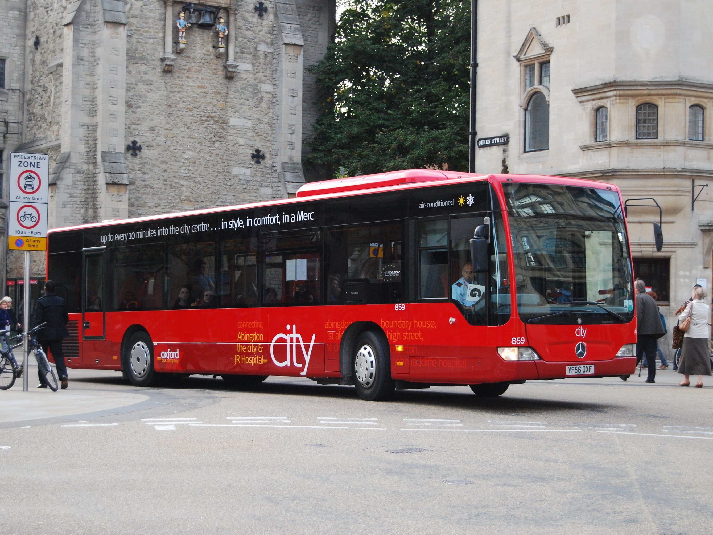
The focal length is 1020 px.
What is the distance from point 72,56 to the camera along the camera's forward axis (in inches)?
1430

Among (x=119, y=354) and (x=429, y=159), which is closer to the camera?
(x=119, y=354)

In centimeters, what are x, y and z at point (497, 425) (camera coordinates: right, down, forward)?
(152, 171, 1096)

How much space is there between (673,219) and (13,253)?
1024 inches

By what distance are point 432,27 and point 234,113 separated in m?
8.38

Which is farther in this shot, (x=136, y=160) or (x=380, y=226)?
(x=136, y=160)

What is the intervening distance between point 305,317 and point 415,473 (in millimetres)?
6843

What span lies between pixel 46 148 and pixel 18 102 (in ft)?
11.7

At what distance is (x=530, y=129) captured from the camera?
26.7 metres

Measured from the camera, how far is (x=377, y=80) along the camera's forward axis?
3946 cm

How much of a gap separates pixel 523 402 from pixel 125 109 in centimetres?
2649

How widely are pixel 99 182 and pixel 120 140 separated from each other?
1.78m

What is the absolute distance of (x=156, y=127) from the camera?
3797cm

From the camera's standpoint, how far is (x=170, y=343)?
16882 millimetres

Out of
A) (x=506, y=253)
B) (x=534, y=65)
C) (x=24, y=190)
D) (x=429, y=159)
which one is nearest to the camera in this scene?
(x=506, y=253)

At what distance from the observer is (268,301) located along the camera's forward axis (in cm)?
1515

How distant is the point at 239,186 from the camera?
39.7 metres

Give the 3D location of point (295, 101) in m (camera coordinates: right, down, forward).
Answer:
(-2.37, -6.47, 39.81)

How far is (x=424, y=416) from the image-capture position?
11.9m

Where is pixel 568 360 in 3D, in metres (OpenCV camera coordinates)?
(2.55, 1.11, 12.17)

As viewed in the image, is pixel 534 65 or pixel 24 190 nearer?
pixel 24 190

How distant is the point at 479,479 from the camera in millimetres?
7595

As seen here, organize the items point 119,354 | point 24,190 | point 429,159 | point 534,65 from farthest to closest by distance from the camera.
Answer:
point 429,159
point 534,65
point 119,354
point 24,190
